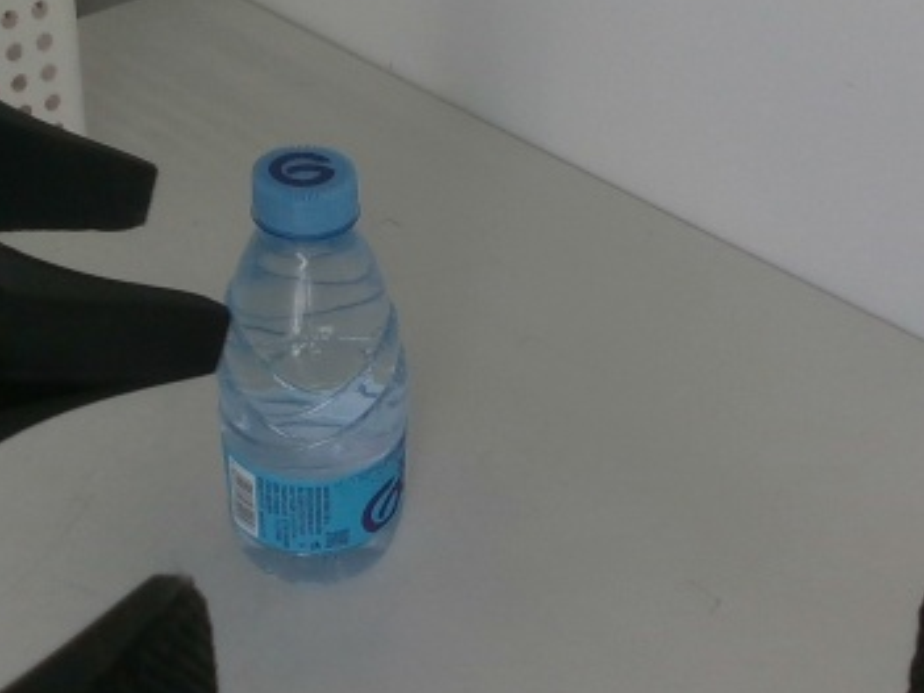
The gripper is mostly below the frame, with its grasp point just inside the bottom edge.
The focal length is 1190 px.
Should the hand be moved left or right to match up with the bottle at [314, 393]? Left
